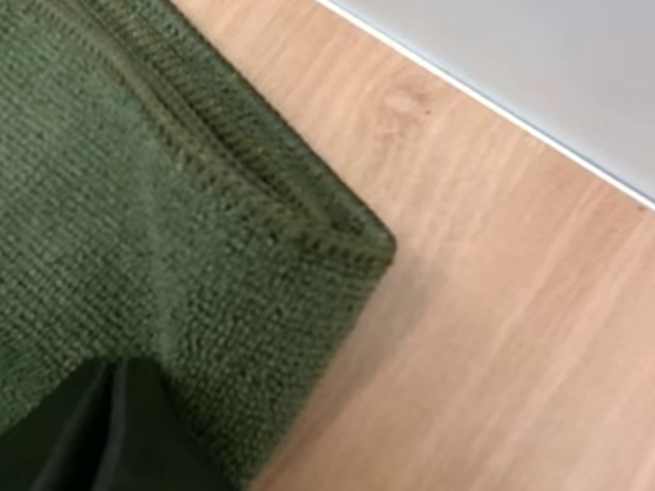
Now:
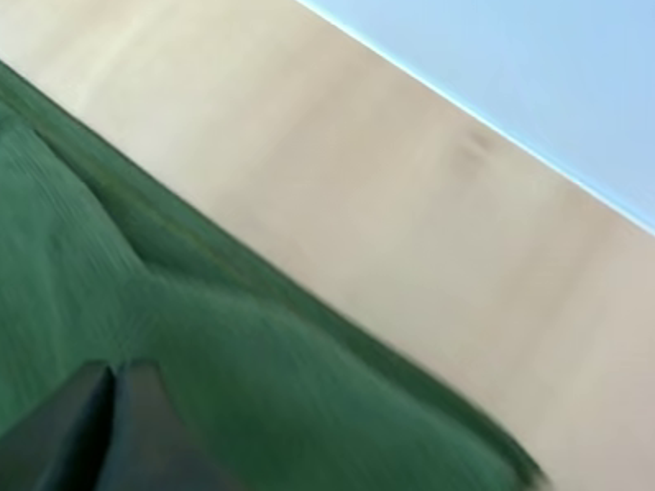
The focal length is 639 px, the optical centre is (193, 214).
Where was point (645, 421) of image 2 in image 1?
[600, 469]
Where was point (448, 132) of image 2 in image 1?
[311, 42]
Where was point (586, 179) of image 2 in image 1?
[514, 97]
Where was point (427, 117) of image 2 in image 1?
[281, 23]
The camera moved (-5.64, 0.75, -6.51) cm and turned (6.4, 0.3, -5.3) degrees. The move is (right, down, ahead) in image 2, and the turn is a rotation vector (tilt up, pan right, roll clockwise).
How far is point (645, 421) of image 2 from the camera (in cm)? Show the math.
In image 1: (600, 469)
Lens distortion: too large to triangulate
Depth ≈ 17.0 cm
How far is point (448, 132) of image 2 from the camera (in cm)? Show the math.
In image 1: (311, 42)
Lens distortion: small
With the camera's turn undone = (311, 42) rotated by (-6.4, -0.3, 5.3) degrees = (317, 128)
Shift in x = 317 − 448 = -131 px
Pixels from centre = 317 − 193 = 124 px
Depth = (focal length × move right − pixels from centre × move ahead) / shift = (639 × (-5.64) − 124 × (-6.51)) / (-131) = (-3603.96 − (-807.24)) / (-131) = -2796.72 / (-131) = 21.3 cm
